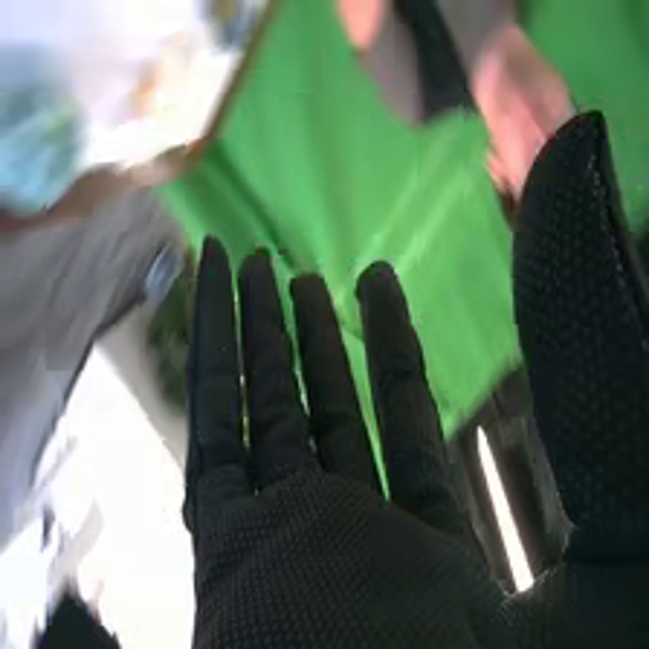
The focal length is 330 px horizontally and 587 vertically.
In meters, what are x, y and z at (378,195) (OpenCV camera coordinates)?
(0.216, -0.305, 1.402)

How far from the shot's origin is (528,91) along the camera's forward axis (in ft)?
2.292

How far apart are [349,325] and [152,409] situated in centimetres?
251.7

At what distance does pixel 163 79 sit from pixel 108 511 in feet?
12.527

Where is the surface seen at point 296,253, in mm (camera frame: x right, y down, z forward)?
(-140, -176, 1494)

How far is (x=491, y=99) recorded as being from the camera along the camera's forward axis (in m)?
0.756

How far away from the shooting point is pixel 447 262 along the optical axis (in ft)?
4.708

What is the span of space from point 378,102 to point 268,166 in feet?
1.612

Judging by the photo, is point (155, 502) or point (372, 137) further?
point (155, 502)

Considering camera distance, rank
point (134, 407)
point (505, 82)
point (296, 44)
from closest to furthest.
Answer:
point (505, 82), point (296, 44), point (134, 407)

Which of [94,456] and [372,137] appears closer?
[372,137]

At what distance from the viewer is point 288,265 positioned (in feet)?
4.931

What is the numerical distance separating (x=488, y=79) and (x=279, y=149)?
87.8 cm

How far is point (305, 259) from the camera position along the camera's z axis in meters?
1.494

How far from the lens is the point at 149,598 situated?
340.2 centimetres

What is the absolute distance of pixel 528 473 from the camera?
7.937ft

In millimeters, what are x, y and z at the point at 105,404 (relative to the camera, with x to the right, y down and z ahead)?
(-2139, 444, 3131)

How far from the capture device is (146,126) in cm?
29.3

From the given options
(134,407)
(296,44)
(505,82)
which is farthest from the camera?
(134,407)

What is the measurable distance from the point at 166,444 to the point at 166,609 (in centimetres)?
107.4

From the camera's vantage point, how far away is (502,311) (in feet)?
4.700

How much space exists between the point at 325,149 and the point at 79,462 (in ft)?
10.725

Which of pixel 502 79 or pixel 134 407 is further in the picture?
pixel 134 407
